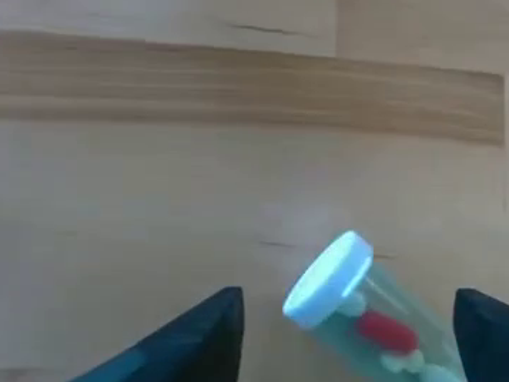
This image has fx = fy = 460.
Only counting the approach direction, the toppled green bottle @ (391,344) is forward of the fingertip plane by 1 cm.
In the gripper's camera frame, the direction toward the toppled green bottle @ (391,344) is down.
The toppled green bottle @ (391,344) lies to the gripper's right.
